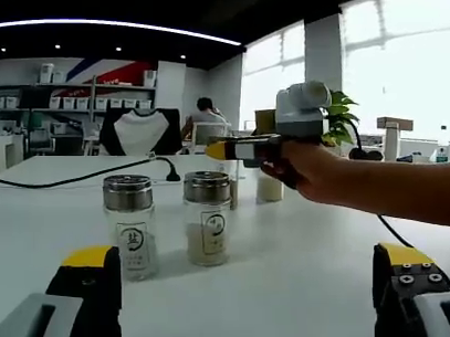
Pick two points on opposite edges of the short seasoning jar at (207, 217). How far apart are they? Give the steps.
Real size ≈ 3.7 cm
Edges: (186, 219), (226, 217)
Size in pixels = √((226 - 186)² + (219 - 217)²) = 40 px
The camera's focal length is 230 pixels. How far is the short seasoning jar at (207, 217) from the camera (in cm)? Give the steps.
Depth = focal length · real size / size in pixels = 230 · 3.7 / 40 = 21.3 cm
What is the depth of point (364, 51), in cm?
237.5
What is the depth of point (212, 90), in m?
5.490
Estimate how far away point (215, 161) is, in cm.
100.2
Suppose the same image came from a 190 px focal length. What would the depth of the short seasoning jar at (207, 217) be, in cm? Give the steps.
Depth = focal length · real size / size in pixels = 190 · 3.7 / 40 = 17.6 cm
